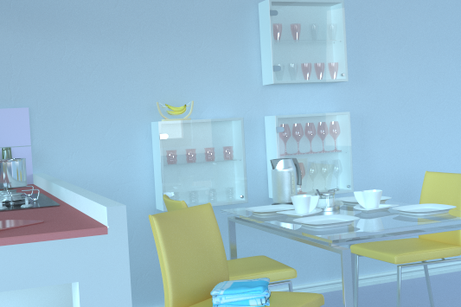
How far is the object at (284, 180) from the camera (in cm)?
362.7
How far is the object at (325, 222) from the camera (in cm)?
291.3
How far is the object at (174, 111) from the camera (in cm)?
394.2
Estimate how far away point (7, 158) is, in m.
3.429
